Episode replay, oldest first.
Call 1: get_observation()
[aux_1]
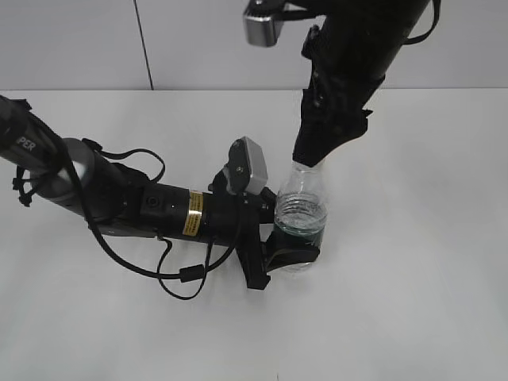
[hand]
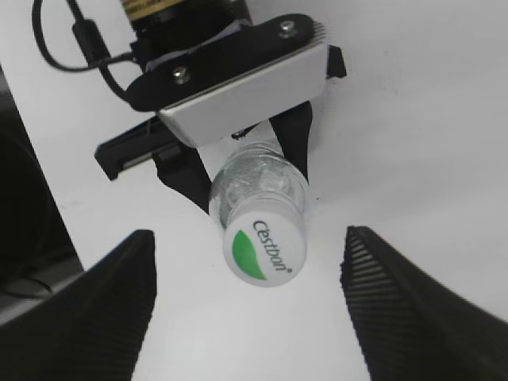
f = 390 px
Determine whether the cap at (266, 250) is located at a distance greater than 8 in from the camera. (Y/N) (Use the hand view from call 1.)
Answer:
N
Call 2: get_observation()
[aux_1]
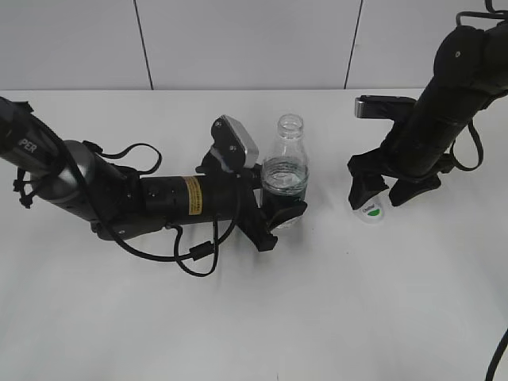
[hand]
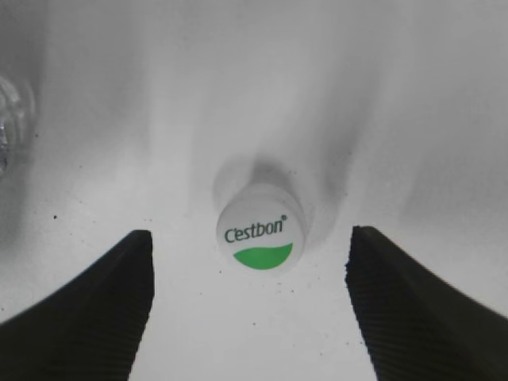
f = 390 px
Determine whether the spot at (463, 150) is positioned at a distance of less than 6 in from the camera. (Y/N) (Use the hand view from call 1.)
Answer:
N
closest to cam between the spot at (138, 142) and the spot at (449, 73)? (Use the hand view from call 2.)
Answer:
Comparing the spot at (138, 142) and the spot at (449, 73), the smaller distance from the camera belongs to the spot at (449, 73).
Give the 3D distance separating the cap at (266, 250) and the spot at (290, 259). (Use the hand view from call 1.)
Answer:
The Euclidean distance from the cap at (266, 250) to the spot at (290, 259) measures 0.4 in.
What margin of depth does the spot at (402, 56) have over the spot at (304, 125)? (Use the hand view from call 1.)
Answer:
Behind the spot at (304, 125), at a greater camera distance, sits the spot at (402, 56), by 2.6 in.
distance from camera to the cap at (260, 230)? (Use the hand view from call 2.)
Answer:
The cap at (260, 230) sits 5.1 in from the camera.
